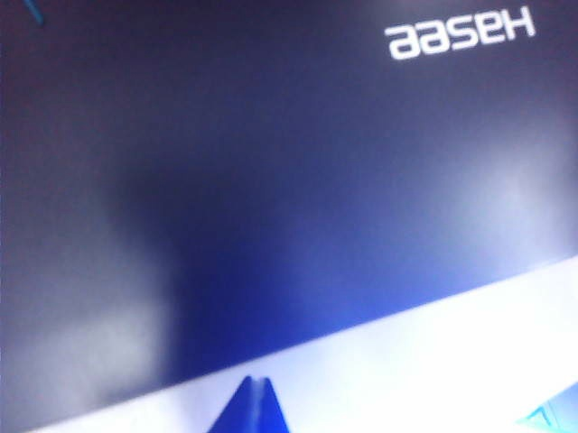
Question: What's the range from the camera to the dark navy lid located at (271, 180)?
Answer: about 3.9 inches

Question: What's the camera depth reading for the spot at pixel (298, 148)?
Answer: about 4.0 inches

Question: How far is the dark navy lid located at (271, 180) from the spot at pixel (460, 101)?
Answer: about 2.2 inches

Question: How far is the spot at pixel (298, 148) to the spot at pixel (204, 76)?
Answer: about 1.1 inches

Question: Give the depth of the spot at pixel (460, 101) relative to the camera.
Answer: about 4.3 inches

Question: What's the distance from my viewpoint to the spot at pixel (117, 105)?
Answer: about 3.8 inches

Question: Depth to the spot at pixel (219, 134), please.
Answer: about 3.9 inches

